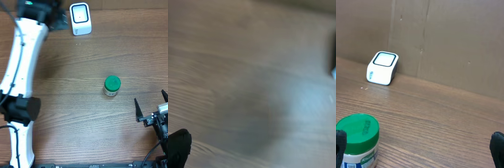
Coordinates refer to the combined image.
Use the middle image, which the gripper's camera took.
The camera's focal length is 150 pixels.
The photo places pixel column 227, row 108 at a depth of 357mm.
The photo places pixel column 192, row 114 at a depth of 369mm.
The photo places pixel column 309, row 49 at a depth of 338mm.
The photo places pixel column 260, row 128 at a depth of 339mm.
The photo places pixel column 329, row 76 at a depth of 324mm.
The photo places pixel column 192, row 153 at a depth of 360mm.
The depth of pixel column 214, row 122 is 358mm.
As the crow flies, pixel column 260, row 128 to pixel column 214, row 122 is 107mm.
